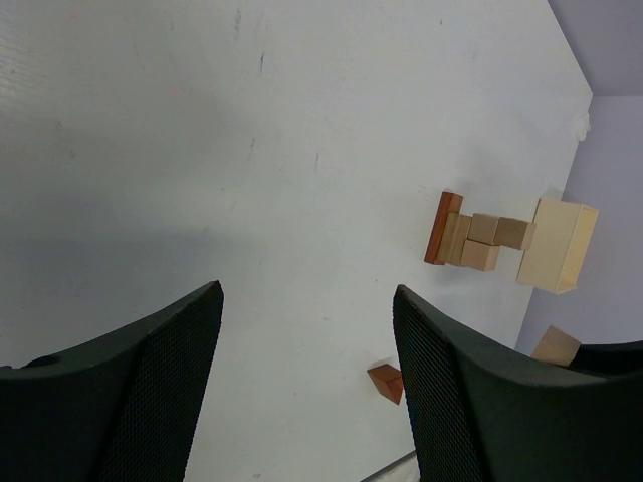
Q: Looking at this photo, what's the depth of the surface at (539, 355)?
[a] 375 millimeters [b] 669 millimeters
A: [a]
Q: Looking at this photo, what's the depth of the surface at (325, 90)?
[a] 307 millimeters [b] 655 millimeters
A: [a]
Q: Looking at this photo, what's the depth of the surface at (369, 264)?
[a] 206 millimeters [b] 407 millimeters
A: [b]
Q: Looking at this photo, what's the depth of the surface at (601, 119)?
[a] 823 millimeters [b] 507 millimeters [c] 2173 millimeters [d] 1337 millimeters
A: [a]
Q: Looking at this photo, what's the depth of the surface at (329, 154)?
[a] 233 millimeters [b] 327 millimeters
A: [b]
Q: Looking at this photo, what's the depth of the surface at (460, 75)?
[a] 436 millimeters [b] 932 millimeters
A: [a]
